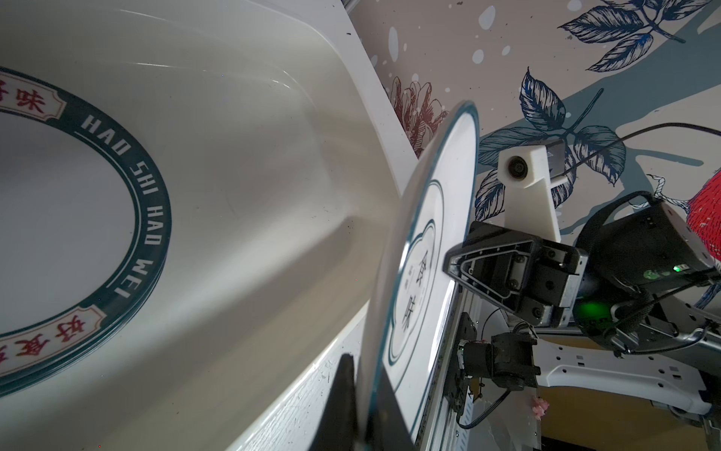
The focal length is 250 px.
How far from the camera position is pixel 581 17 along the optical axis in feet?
1.41

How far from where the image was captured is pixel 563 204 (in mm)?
588

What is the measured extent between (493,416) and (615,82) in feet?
2.31

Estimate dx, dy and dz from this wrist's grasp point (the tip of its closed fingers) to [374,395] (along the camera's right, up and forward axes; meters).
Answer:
(0.005, 0.005, -0.023)

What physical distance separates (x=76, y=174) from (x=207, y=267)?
0.12 meters

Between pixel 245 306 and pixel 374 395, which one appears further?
pixel 245 306

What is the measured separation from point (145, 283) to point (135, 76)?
0.19m

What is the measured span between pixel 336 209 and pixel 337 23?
391 millimetres

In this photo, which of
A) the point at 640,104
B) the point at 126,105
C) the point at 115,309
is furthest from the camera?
the point at 640,104

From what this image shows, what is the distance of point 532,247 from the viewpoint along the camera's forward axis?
0.21 m

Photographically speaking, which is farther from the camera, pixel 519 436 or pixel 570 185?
pixel 519 436

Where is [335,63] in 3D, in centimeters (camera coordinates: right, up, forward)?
(-3.3, 20.3, 35.3)

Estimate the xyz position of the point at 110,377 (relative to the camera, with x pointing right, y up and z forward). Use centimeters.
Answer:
(-18.7, -11.1, 19.1)

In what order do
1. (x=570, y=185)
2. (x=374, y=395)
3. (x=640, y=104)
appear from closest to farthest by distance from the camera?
1. (x=374, y=395)
2. (x=640, y=104)
3. (x=570, y=185)

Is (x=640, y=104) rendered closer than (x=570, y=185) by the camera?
Yes

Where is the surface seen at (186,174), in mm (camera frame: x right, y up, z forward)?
(-175, 43, 257)

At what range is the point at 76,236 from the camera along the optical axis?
179 millimetres

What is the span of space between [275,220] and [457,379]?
48.7cm

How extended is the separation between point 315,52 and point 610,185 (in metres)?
0.62

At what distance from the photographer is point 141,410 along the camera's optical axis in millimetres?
197

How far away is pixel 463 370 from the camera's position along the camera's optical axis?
1.789 feet

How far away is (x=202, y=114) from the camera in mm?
281

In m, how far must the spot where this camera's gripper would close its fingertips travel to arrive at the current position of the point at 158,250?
0.19

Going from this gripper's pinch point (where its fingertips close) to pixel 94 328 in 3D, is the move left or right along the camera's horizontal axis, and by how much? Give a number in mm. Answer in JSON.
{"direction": "left", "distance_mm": 176}

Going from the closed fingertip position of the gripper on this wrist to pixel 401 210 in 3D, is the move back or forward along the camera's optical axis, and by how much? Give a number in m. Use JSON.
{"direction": "back", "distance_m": 0.018}

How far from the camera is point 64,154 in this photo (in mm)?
183

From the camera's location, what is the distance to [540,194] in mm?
224
